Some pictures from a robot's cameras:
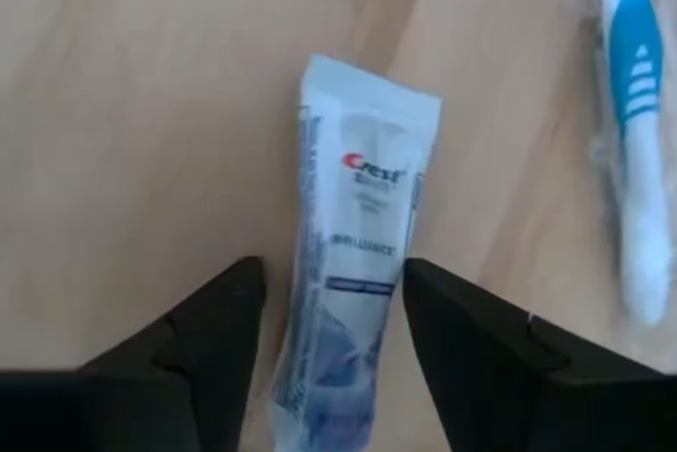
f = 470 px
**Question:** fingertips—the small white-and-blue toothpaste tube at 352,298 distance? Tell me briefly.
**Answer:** roughly 0.8 inches

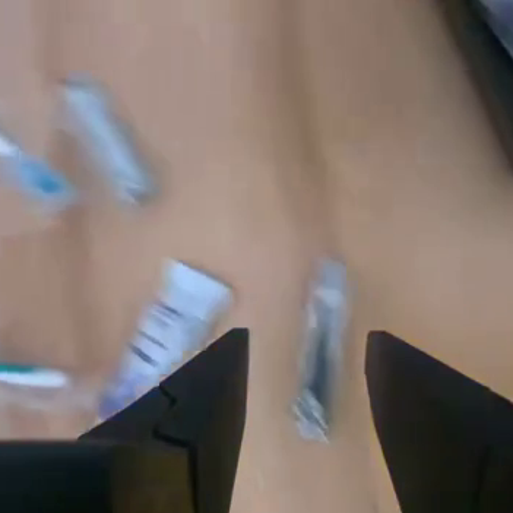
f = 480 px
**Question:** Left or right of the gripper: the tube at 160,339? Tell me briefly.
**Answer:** Going by the photo, left.

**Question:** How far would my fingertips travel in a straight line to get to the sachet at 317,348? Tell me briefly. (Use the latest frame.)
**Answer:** I estimate 4.3 inches.

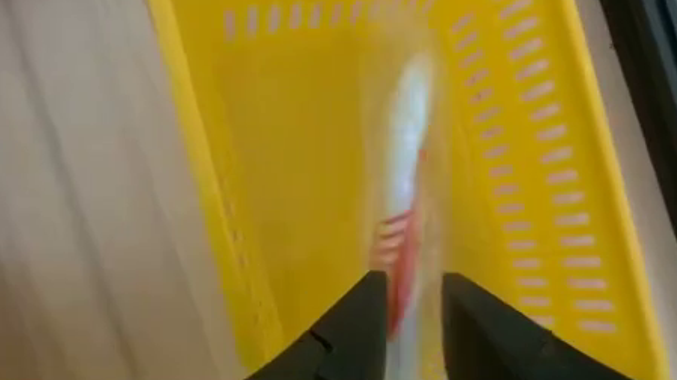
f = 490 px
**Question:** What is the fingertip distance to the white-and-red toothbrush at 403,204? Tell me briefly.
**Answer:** 1.7 inches.

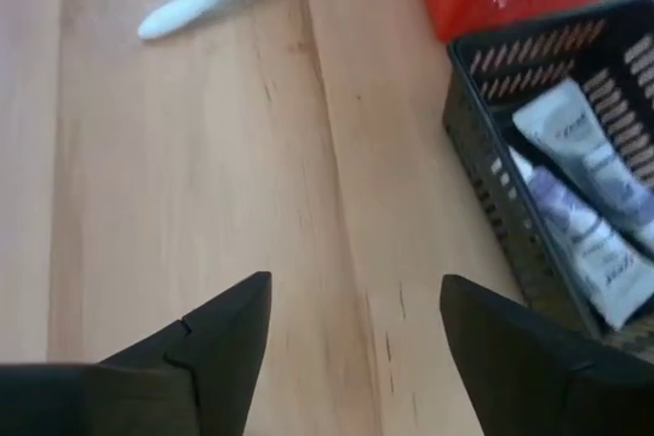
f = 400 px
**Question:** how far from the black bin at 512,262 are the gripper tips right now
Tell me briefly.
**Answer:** 4.2 inches.

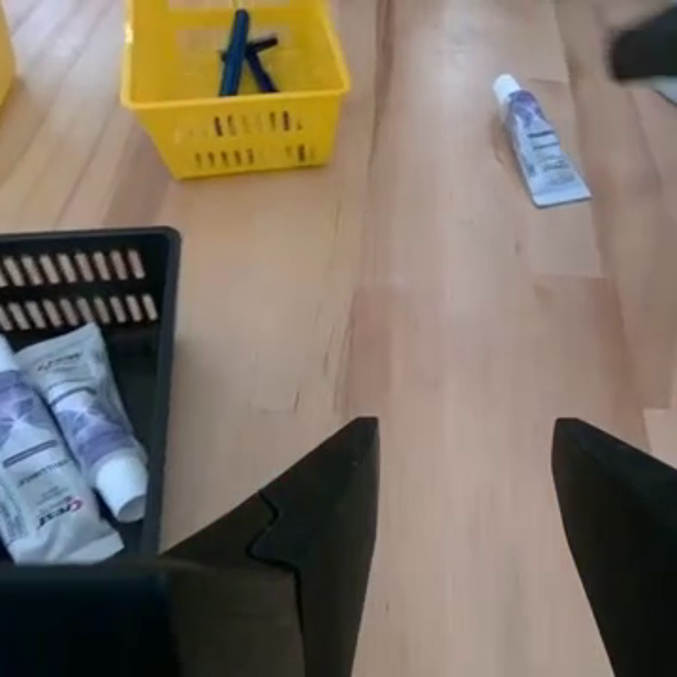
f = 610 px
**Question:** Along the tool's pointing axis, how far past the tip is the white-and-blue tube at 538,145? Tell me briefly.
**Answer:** Roughly 11.5 inches.

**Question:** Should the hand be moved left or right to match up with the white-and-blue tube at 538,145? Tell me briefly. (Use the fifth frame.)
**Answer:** Pretty sure it's right.

